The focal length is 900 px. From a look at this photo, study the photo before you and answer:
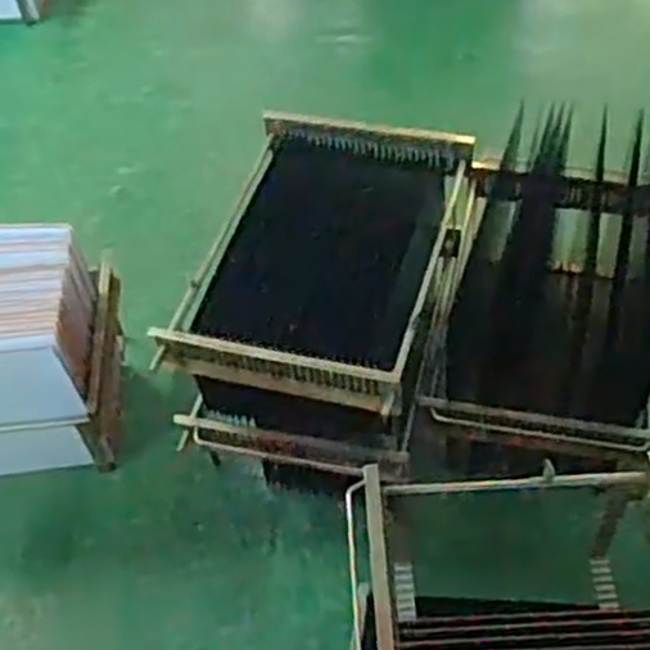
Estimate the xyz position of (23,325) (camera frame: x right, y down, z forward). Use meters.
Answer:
(-0.535, 0.002, 1.624)

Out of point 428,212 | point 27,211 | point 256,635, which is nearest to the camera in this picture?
point 256,635

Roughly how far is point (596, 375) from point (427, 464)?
354mm

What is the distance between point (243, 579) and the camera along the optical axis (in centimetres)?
169.4

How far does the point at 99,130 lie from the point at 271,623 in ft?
4.88

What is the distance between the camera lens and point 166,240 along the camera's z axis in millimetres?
2352

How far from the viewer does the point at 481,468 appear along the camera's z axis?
1.66 metres

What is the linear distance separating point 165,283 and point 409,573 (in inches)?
46.22

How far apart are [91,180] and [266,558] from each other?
4.000 ft

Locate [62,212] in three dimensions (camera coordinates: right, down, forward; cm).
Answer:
(-68.6, -29.3, 239.8)

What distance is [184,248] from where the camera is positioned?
2.35m

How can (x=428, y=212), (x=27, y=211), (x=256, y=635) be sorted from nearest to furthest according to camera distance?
1. (x=256, y=635)
2. (x=428, y=212)
3. (x=27, y=211)

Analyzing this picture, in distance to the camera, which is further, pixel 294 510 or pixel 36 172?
pixel 36 172

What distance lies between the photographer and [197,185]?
244.9cm

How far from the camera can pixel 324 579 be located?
167.6cm

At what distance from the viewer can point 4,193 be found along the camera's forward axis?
2424mm

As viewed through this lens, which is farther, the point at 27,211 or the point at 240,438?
the point at 27,211

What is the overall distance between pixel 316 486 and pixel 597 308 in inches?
24.83

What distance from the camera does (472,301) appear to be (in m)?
1.76

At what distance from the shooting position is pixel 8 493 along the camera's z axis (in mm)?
1942

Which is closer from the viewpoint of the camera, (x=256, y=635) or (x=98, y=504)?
(x=256, y=635)

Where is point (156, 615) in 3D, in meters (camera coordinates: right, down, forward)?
(-0.318, 0.548, 1.687)

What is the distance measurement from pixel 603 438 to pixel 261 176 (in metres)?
0.84
